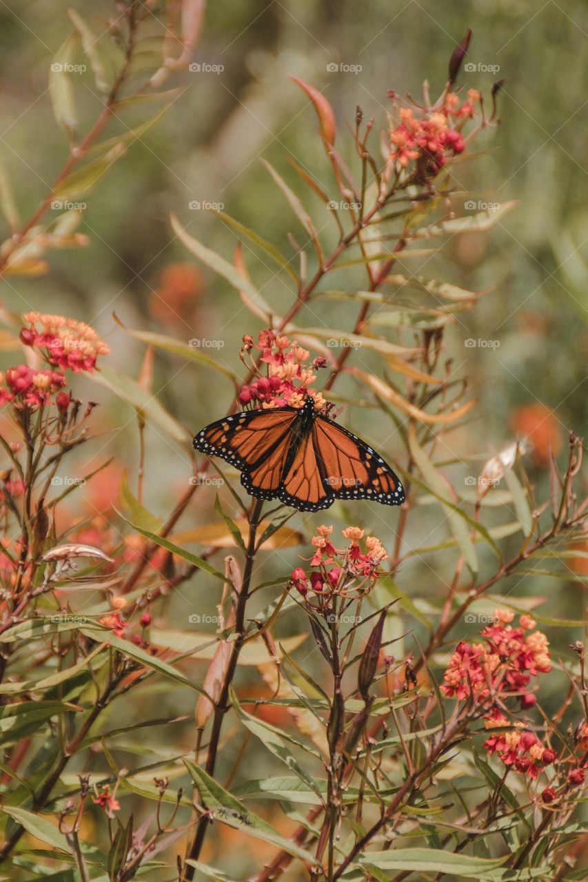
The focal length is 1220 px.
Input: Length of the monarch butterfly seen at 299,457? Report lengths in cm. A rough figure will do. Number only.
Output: 10
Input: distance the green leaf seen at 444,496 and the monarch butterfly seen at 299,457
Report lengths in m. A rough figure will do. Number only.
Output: 0.08
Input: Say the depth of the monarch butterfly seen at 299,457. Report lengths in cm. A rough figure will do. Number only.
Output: 56
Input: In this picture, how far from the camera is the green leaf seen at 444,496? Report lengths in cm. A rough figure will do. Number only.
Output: 60
